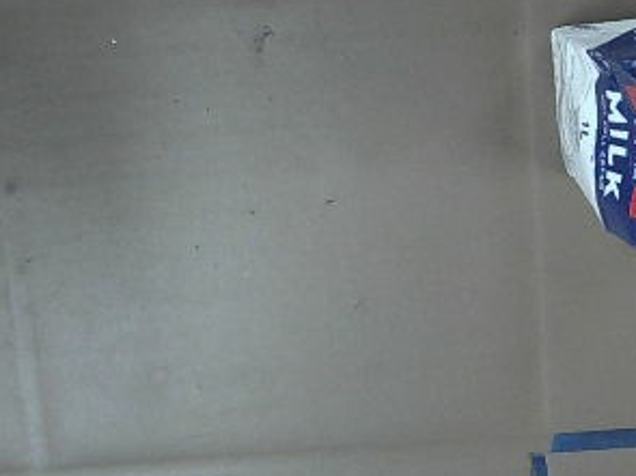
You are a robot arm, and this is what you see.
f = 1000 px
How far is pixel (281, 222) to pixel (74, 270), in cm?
10.2 centimetres or so.
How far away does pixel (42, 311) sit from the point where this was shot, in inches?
The depth is 19.9 inches.
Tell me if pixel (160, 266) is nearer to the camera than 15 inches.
No
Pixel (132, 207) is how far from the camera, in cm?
Estimated at 48.8 centimetres.
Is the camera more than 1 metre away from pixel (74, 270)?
No
